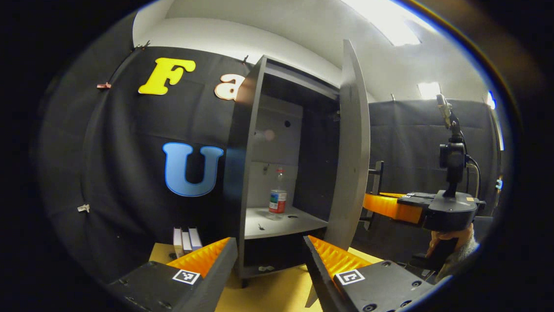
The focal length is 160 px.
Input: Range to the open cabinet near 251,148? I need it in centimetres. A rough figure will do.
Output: It's 37 cm away.
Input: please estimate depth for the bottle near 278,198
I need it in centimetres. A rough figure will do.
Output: Roughly 58 cm.
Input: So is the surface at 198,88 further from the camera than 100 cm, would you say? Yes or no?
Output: no
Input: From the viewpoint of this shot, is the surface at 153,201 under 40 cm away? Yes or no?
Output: no
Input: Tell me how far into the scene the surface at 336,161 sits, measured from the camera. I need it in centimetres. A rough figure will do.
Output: 59 cm or so.
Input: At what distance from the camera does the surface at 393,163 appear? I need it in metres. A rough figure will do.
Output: Estimated at 1.05 m.
